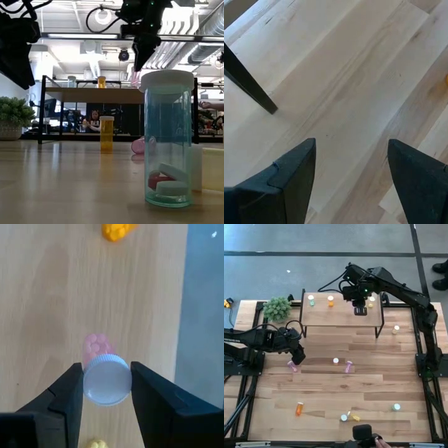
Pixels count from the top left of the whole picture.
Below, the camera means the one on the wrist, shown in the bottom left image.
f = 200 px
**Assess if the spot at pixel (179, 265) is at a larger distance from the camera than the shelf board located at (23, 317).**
Yes.

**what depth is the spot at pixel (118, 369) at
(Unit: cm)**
Approximately 10.1 centimeters.

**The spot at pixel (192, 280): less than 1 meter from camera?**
No.

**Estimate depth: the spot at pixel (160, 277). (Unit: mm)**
Approximately 197 millimeters.

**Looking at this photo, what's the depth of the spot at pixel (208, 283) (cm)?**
Approximately 146.4 centimeters.

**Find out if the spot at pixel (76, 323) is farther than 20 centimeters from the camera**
No.

